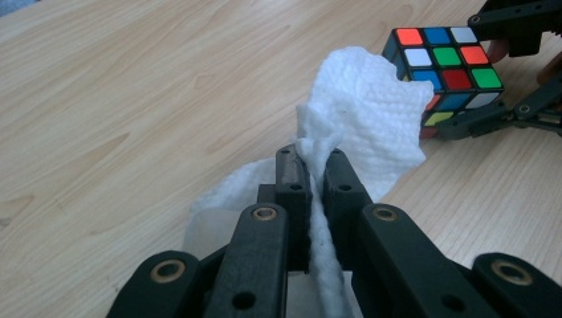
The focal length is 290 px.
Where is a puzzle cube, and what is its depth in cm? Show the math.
Pixel: (436, 54)
Endpoints: (423, 28), (462, 111)
Size in the image = √((462 − 423)² + (111 − 28)²) = 92 px
Real size ≈ 6.1 cm
Distance from the camera = focal length × real size / size in the image = 290 × 6.1 / 92 = 19.2 cm
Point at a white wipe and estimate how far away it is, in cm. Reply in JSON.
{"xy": [359, 115], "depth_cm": 10.3}
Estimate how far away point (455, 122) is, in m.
0.19
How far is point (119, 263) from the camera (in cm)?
17.5
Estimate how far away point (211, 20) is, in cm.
27.7
